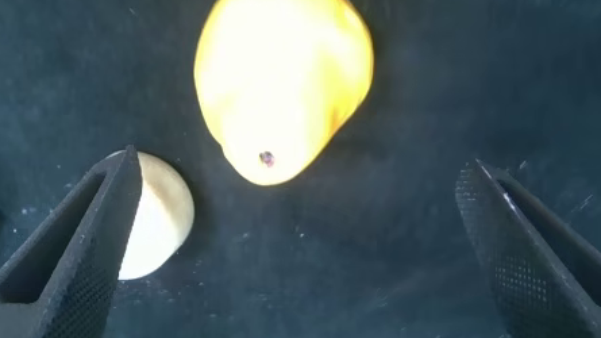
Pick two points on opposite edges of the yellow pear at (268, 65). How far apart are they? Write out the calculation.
Real span ≈ 5.9 cm
Edge pixels: (210, 16), (340, 125)
Span in the image = √((340 - 210)² + (125 - 16)²) = 170 px
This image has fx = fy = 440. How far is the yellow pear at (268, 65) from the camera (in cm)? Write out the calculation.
Distance from the camera = focal length · real span / span in the image = 440 · 5.9 / 170 = 15.3 cm
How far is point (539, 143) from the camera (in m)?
0.21
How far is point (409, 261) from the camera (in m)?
0.25
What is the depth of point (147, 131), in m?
0.21
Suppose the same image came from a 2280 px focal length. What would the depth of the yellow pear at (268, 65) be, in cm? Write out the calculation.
Distance from the camera = focal length · real span / span in the image = 2280 · 5.9 / 170 = 79.1 cm
